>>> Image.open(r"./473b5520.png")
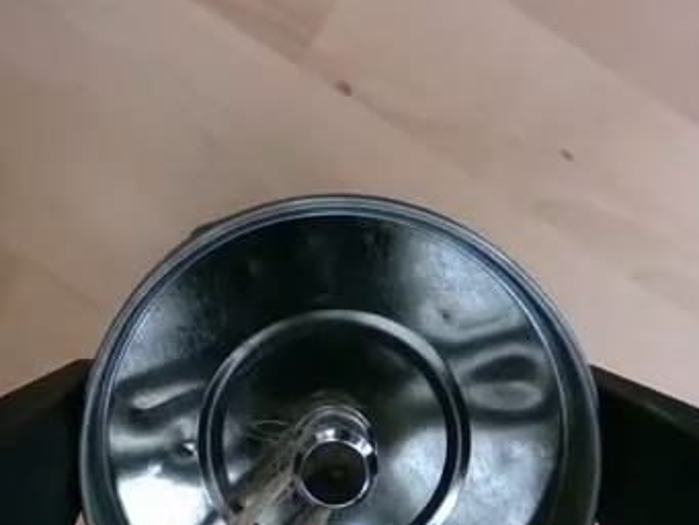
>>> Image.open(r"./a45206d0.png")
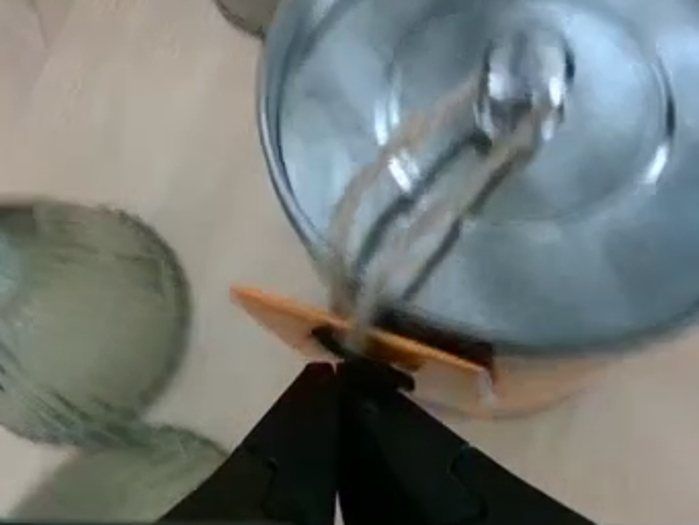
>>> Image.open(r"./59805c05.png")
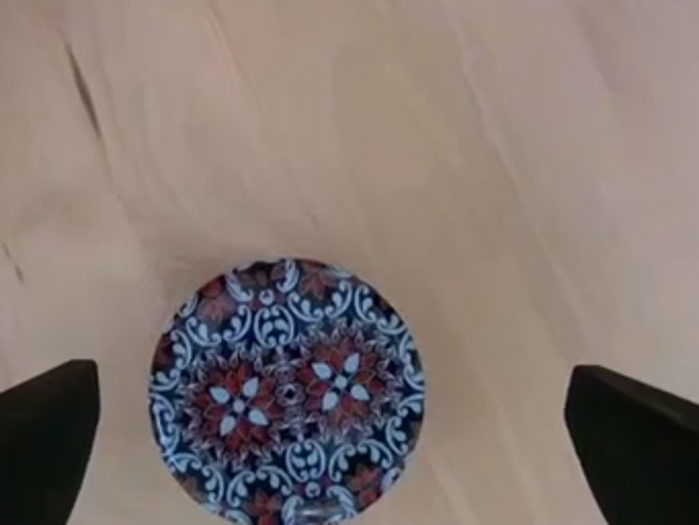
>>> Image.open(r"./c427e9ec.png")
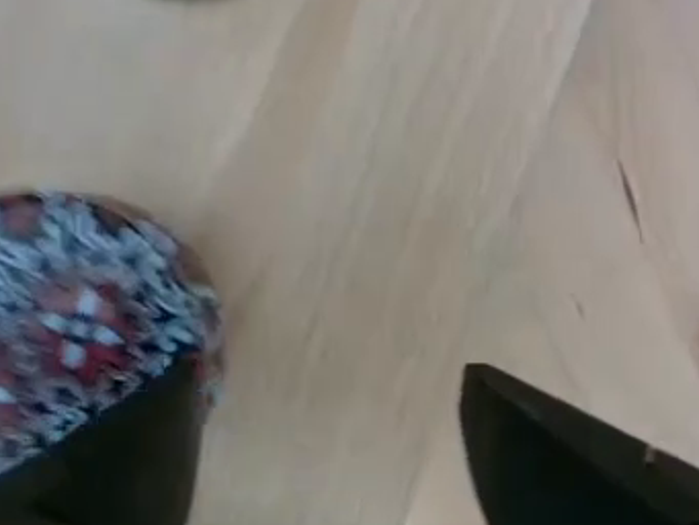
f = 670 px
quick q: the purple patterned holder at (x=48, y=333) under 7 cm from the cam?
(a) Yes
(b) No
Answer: (b) No
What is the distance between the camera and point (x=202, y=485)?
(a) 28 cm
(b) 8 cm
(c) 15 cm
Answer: (c) 15 cm
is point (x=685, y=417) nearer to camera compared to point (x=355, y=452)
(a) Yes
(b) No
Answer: (b) No
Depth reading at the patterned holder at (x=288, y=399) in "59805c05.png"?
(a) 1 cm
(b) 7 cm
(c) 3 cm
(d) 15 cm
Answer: (d) 15 cm
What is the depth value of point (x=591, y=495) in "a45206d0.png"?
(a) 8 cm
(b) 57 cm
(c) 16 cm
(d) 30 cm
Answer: (d) 30 cm
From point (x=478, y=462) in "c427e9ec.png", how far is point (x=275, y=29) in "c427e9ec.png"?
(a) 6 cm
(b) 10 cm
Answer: (b) 10 cm
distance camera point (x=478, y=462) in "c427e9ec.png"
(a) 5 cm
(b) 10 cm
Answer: (b) 10 cm
